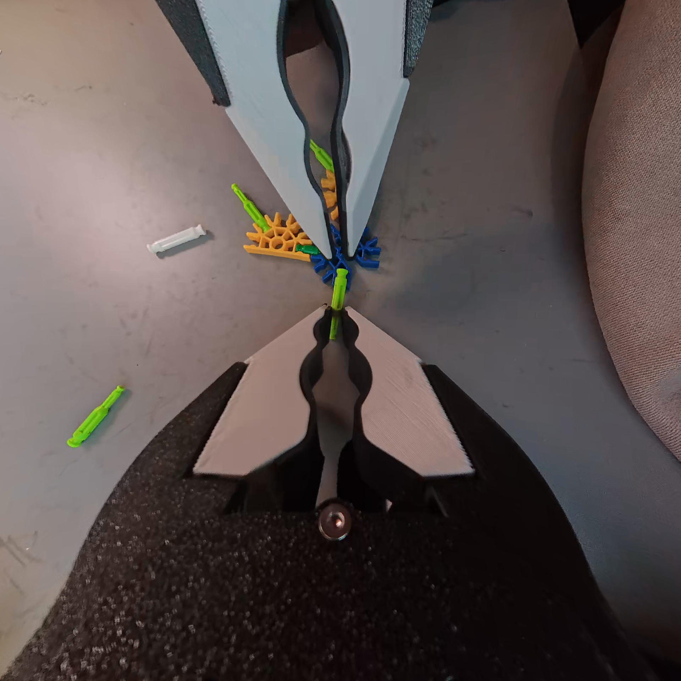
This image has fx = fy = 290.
### Give me the range from the camera to the loose green rod @ [95, 416]. A rough figure will do.
I'd say 0.15 m.

### What's the distance from my viewpoint to the spot at [596, 351]? A rough figure will do.
0.14 m from the camera.

### Which sits closer to the camera, the spot at [45, 468] or the spot at [277, 45], in this frame?
The spot at [277, 45] is closest.

### Compared with the spot at [33, 77], is the blue connector @ [368, 254] closer to the camera?
Yes.

### Under 0.3 m from the camera, the white rod @ [178, 239]?
Yes.

